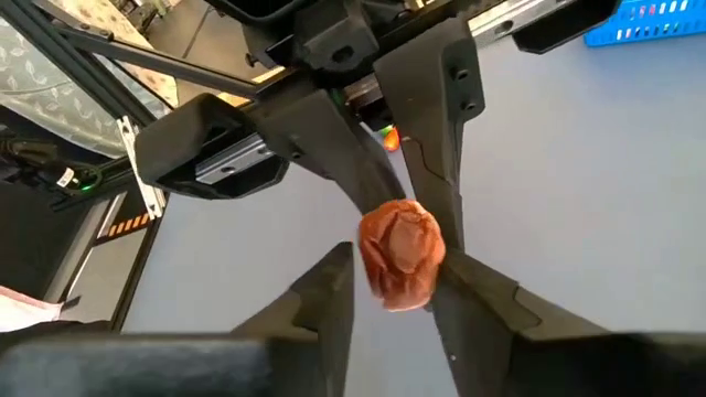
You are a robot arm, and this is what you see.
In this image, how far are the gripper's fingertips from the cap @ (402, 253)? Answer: 0.7 inches
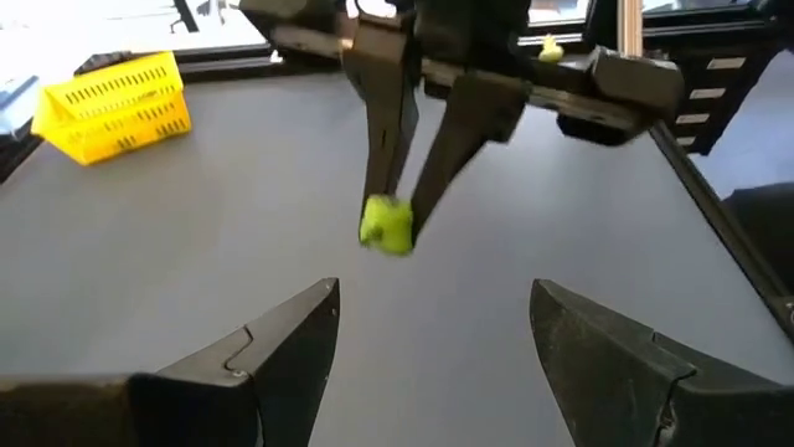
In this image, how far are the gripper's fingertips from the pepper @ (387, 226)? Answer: 2.4 inches
